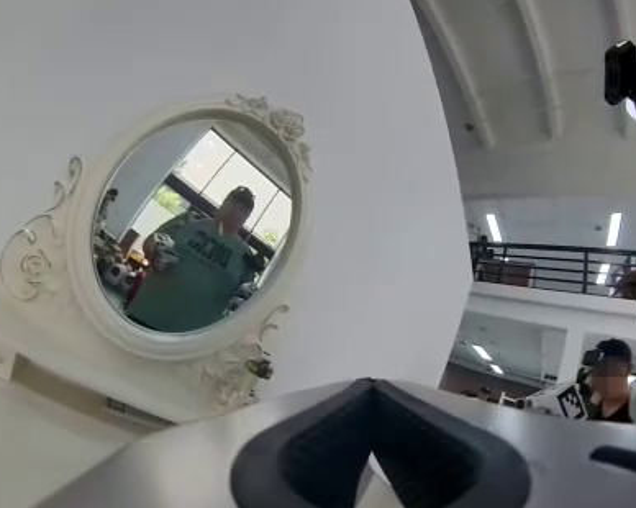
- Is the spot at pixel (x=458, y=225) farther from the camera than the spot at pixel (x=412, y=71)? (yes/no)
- yes
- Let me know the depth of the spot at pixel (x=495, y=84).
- roughly 317.8 cm
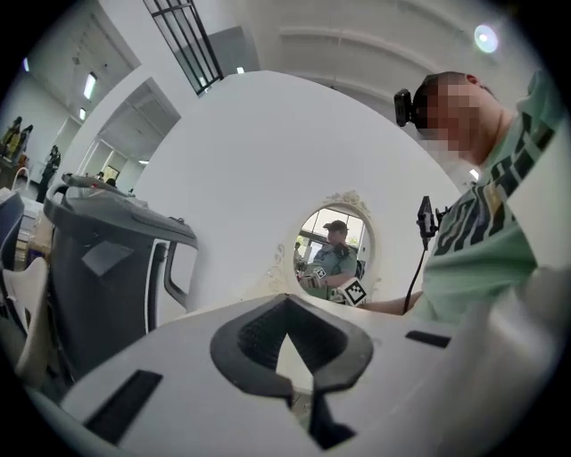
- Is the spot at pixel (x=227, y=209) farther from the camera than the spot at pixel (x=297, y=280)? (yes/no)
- yes
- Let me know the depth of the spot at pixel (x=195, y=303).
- roughly 74.0 cm
